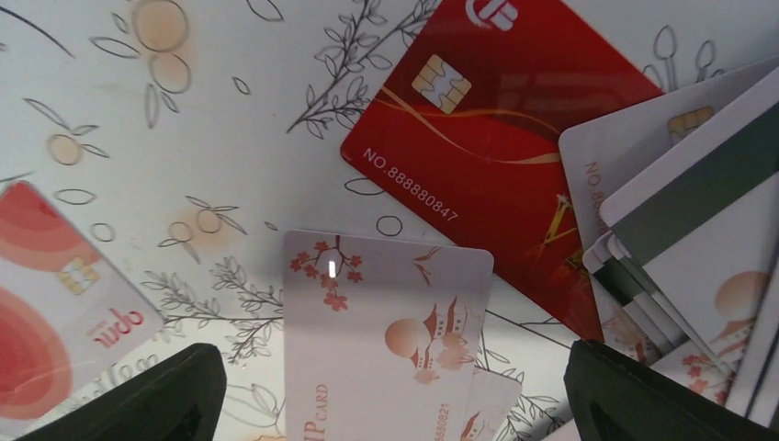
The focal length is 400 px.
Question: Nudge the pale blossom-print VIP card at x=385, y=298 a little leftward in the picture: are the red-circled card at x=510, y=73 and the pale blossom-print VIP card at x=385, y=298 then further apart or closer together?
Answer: further apart

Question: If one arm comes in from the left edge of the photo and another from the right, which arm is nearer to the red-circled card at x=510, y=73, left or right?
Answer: right

